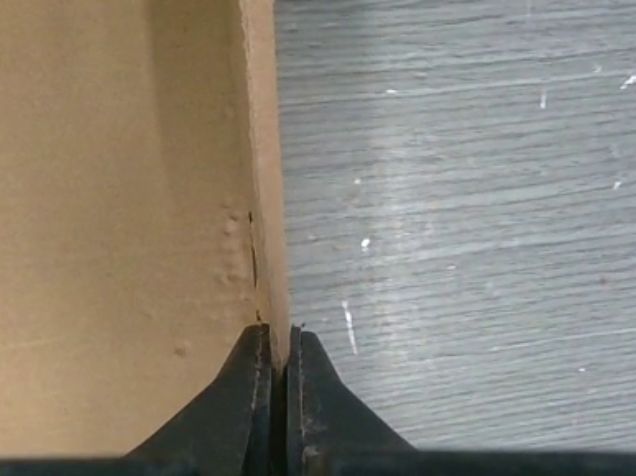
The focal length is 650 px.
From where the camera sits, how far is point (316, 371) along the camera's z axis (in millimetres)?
112

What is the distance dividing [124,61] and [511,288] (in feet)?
0.407

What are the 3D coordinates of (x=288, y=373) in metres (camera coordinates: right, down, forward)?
(-0.005, 0.024, 0.112)

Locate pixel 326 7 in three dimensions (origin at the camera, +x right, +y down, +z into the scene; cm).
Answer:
(0.2, -5.9, 16.6)

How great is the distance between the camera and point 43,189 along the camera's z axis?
0.160 metres

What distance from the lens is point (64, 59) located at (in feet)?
0.508

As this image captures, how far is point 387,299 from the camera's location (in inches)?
7.28

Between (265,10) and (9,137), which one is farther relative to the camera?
(9,137)

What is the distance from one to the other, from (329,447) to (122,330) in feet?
0.346

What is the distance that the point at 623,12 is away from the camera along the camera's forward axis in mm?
181

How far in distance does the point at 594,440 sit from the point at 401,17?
0.473 ft

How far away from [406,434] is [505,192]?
0.077 metres

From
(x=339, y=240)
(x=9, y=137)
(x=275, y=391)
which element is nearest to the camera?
(x=275, y=391)

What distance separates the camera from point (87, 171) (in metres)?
0.161

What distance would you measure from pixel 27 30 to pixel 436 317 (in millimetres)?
132

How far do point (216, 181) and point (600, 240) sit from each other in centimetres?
11.4

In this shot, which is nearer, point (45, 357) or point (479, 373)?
point (45, 357)

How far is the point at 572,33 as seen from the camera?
180mm

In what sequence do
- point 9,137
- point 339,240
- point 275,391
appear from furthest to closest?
point 339,240 > point 9,137 > point 275,391

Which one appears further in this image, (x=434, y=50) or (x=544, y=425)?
(x=544, y=425)

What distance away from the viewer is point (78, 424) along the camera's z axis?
0.174 metres

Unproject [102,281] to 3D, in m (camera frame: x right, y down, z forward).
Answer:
(-0.057, 0.011, 0.167)

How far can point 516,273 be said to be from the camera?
191mm
